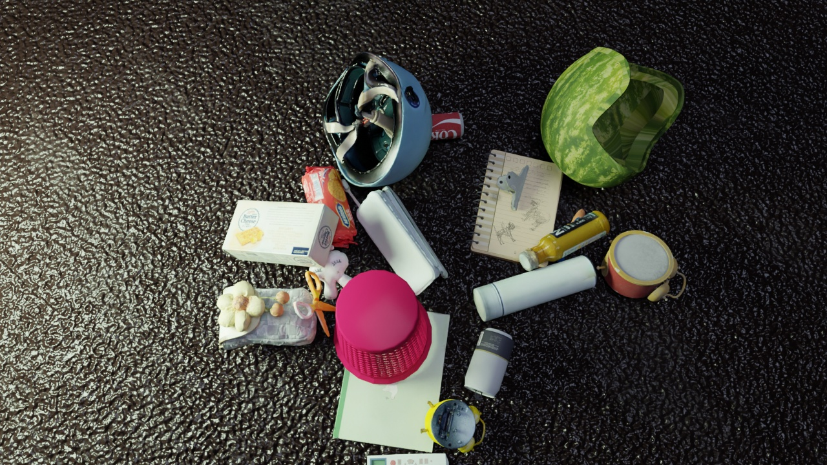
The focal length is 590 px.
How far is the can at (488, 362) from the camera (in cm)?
108.2
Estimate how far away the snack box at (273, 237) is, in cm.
110.0
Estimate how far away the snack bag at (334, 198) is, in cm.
115.7
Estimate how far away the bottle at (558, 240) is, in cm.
114.8
